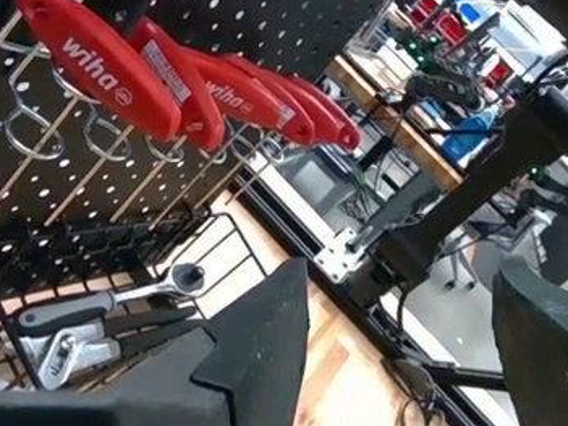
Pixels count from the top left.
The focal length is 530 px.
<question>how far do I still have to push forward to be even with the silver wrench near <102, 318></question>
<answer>~0.263 m.</answer>
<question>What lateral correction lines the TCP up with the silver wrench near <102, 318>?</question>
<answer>Left 0.215 m.</answer>
